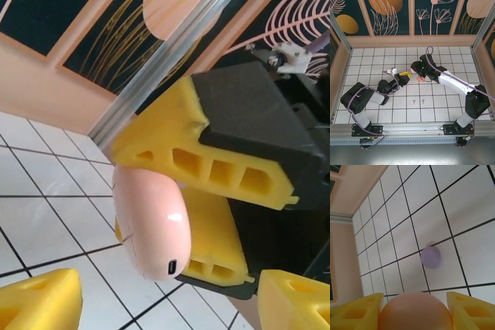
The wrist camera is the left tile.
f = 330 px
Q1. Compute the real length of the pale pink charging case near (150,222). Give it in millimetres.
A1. Around 40 mm long.

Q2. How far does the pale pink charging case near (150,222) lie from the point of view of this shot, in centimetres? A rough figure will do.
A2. Approximately 11 cm.

